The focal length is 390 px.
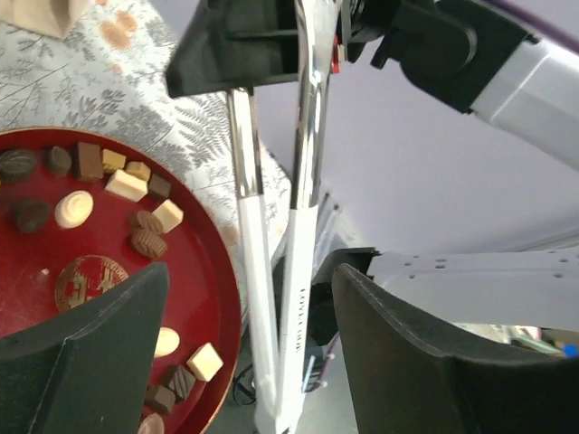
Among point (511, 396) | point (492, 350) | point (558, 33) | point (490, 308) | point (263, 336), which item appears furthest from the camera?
point (558, 33)

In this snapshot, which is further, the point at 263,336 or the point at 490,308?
the point at 490,308

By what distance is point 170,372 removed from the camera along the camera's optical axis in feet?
1.123

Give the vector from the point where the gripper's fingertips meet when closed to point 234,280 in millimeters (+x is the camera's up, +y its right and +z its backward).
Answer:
(-51, -46, -281)

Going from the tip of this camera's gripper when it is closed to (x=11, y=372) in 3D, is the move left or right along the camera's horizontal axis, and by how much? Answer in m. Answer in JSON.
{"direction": "left", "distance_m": 0.025}

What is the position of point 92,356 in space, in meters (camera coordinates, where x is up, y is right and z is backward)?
(-0.030, -0.042, -0.079)

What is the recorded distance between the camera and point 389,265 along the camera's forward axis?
39.1 cm

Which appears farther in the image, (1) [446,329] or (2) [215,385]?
(2) [215,385]

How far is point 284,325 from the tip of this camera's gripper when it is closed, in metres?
0.071

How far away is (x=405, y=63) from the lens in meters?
0.254

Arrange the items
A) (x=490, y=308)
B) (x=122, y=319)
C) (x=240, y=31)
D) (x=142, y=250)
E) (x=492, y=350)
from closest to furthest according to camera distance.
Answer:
(x=492, y=350) → (x=122, y=319) → (x=240, y=31) → (x=490, y=308) → (x=142, y=250)

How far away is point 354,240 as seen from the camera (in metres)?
0.735

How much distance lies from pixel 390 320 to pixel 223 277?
35.7 cm

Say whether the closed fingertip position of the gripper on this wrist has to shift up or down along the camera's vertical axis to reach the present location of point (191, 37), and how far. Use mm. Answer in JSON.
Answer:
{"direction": "up", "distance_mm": 99}

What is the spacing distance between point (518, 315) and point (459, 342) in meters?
0.300

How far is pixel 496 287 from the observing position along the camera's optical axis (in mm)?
335

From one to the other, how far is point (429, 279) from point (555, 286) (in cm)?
9.1

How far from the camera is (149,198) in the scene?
403 millimetres

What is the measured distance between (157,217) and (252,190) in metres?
0.219

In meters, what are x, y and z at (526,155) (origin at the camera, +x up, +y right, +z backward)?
(0.091, 0.351, -0.608)

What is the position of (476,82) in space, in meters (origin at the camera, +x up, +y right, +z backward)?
(0.085, 0.118, -0.257)

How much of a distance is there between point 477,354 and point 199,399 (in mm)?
344

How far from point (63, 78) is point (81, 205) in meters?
0.153

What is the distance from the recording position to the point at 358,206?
29.01 inches

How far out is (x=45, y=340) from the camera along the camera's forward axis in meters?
0.072

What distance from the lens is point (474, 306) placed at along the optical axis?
1.133 ft
